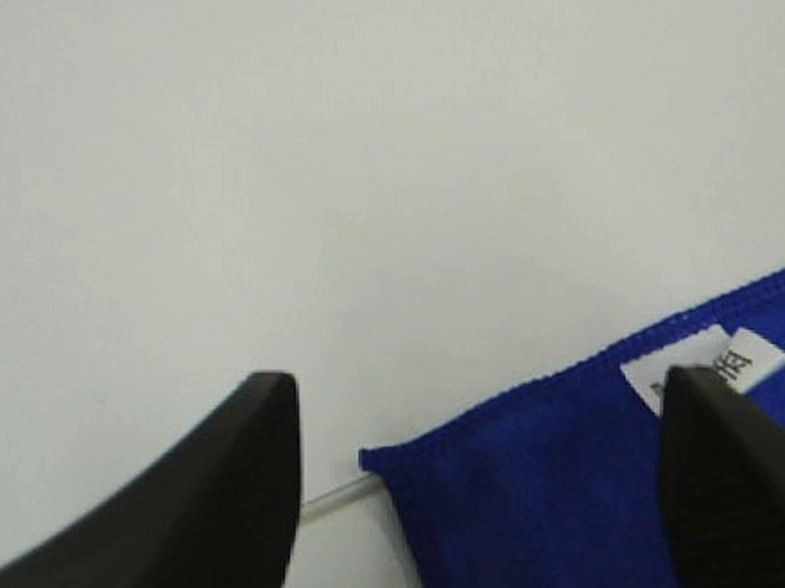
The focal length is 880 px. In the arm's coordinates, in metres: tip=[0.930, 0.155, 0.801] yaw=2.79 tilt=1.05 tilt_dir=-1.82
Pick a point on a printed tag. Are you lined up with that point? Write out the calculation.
Printed tag: pixel (646, 373)
Spot straight below the gripper: (526, 584)
Gap right in the picture: about 0.028 m
Gap up in the picture: about 0.045 m
Picture right, in the arm's axes = (cos(yaw), sin(yaw)) = (cos(2.79), sin(2.79)) = (-0.939, 0.344)
Picture up, in the arm's axes = (-sin(yaw), cos(yaw)) = (-0.344, -0.939)
Move = gap right * picture right + gap up * picture up = 0.028 * (-0.939, 0.344) + 0.045 * (-0.344, -0.939) = (-0.042, -0.033) m
New position = tip + move = (0.930, 0.155) + (-0.042, -0.033) = (0.888, 0.122) m
Length of the move = sqrt((-0.042)^2 + (-0.033)^2) = 0.053 m
Lined up (within 0.02 m)? 0.053 >= 0.02, so no
